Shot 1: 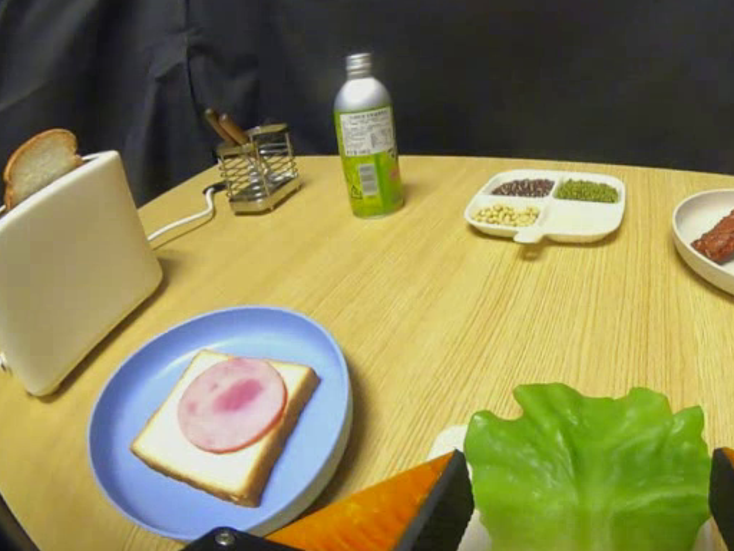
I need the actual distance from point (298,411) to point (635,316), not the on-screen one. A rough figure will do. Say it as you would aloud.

Twenty-five centimetres

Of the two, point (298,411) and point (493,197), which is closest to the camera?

Point (298,411)

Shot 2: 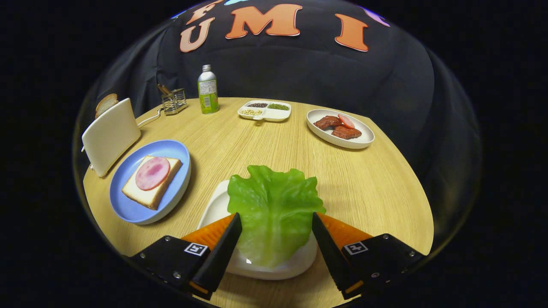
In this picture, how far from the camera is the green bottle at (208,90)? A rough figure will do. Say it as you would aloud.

Thirty-six centimetres

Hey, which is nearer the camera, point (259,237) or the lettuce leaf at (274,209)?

Point (259,237)

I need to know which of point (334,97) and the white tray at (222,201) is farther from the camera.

Point (334,97)

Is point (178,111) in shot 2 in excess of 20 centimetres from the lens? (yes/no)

Yes

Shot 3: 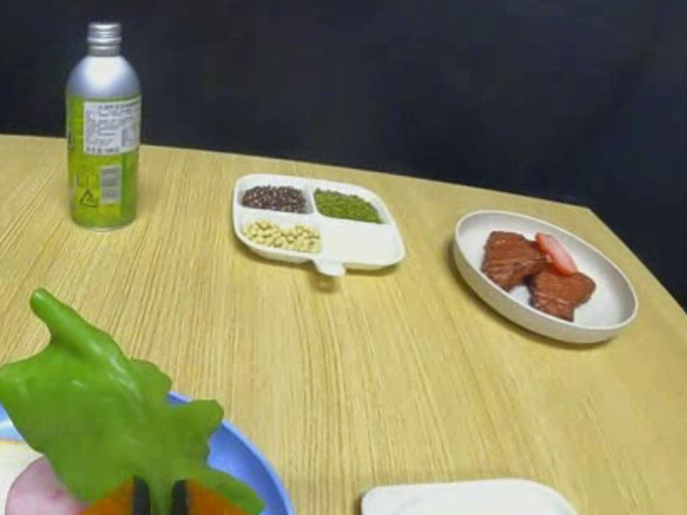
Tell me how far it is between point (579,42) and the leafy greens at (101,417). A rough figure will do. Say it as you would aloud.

Eighty-three centimetres

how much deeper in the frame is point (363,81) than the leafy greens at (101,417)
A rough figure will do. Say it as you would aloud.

Fifty-seven centimetres

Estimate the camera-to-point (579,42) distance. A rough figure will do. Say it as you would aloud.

Seventy-one centimetres

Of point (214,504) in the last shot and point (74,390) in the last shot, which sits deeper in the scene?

Point (74,390) in the last shot

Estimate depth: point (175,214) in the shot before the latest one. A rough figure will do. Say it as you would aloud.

Fifteen centimetres

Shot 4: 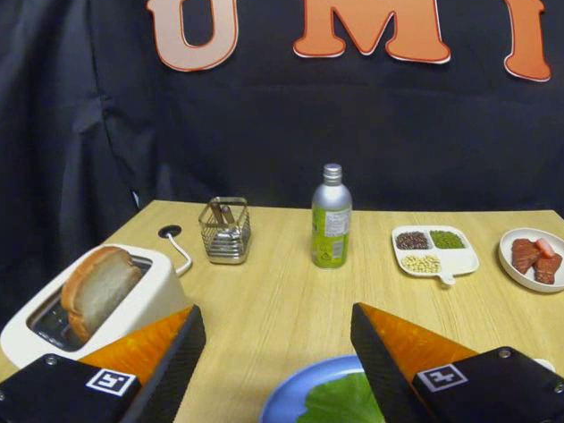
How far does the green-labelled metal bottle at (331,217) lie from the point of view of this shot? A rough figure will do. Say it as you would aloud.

Forty-five centimetres

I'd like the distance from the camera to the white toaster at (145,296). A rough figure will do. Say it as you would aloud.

Twenty-three centimetres

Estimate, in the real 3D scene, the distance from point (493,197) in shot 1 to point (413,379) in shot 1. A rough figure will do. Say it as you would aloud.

Twenty-nine centimetres

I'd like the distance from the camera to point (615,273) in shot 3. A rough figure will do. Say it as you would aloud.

Fifty-six centimetres

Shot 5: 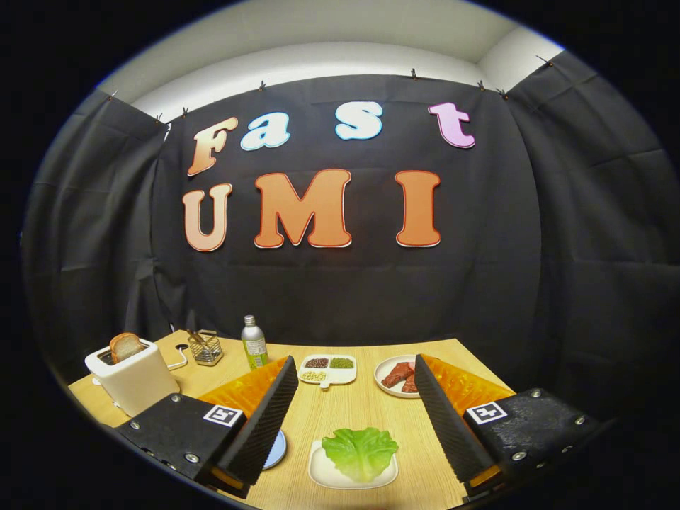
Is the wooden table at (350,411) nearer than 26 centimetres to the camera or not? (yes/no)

No

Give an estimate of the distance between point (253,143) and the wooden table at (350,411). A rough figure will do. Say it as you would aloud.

One hundred twelve centimetres

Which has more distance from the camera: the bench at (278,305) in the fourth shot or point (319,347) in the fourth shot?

The bench at (278,305) in the fourth shot

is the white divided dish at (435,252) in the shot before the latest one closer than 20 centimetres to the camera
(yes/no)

No

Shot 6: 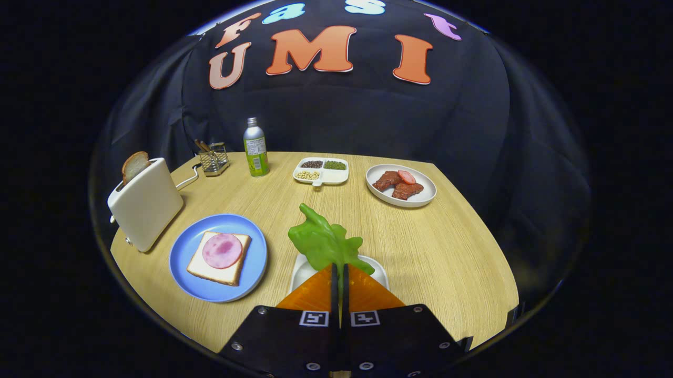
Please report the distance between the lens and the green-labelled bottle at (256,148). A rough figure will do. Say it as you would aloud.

Forty-four centimetres

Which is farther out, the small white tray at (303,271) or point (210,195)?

Point (210,195)

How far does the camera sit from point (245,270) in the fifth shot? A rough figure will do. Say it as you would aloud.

Eighty-nine centimetres

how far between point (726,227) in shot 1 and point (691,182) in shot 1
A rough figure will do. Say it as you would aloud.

Twenty-one centimetres

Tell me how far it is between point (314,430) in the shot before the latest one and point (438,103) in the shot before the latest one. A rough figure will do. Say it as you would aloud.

One hundred thirty-one centimetres

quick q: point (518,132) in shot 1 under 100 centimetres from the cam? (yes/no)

Yes

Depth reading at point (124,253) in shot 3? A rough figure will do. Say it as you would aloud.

Forty-four centimetres

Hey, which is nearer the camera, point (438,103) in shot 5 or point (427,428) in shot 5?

Point (427,428) in shot 5

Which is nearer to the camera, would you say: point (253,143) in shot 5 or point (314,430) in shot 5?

Point (314,430) in shot 5

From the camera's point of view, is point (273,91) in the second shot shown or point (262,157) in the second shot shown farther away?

Point (273,91) in the second shot shown

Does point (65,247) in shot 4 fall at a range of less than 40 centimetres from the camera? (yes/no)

No

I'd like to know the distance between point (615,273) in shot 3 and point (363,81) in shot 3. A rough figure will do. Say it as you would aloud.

Forty-three centimetres

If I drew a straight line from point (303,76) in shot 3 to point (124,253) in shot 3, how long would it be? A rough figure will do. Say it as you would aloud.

Forty-one centimetres

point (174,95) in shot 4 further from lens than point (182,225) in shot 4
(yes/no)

Yes

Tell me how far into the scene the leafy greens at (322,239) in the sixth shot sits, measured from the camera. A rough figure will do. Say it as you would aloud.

Sixteen centimetres

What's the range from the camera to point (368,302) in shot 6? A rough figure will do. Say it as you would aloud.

Eight centimetres

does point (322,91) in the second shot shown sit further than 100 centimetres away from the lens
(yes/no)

No

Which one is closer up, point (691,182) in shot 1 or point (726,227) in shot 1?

Point (726,227) in shot 1

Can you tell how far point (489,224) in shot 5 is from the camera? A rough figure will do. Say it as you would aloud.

Seventy-five centimetres

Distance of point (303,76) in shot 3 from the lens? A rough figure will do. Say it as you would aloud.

Seventy centimetres

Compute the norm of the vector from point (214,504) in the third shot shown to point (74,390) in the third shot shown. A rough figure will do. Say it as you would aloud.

Six centimetres

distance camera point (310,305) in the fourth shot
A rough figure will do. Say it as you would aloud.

Forty-three centimetres

